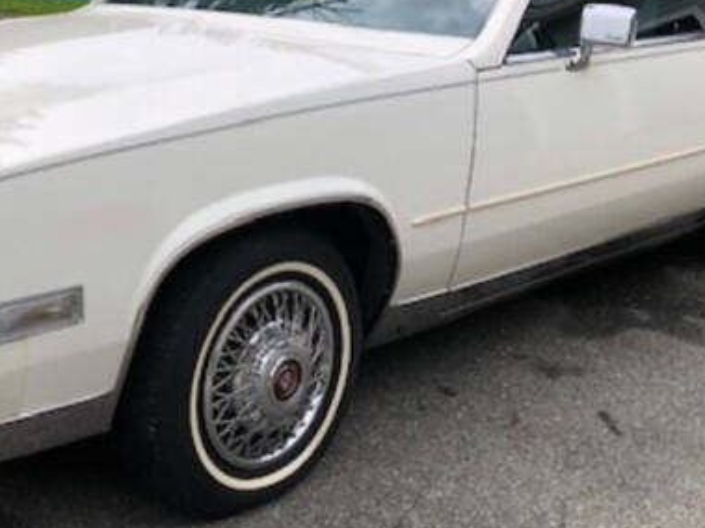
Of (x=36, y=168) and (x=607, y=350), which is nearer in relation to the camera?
(x=36, y=168)

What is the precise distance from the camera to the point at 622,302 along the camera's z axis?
5027 mm

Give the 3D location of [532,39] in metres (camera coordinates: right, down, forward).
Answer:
(0.55, -0.69, 3.71)

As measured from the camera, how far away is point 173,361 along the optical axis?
2.77 m

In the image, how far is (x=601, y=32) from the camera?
3.58m

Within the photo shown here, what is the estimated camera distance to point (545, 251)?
397 cm

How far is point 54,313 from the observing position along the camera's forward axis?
2490mm

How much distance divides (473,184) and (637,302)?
1.77 meters

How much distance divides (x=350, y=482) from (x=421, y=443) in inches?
13.8

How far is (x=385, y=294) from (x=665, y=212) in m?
1.58

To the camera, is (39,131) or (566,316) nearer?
(39,131)

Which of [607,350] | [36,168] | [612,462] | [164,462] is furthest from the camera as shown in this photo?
[607,350]

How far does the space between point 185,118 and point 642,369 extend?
2222 millimetres

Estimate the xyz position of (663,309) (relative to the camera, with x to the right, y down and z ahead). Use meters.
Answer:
(1.24, 0.18, 4.95)

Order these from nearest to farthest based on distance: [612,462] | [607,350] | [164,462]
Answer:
[164,462], [612,462], [607,350]

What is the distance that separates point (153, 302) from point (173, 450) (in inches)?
14.5

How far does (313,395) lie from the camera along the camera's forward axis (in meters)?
3.25

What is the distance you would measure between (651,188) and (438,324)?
1.09m

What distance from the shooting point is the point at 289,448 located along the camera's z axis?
3.21 metres

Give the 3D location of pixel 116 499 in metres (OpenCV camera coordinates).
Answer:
(-0.63, 0.63, 3.15)

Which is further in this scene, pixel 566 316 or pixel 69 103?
pixel 566 316

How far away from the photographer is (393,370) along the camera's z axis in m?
4.17

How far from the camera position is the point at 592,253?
14.0 feet
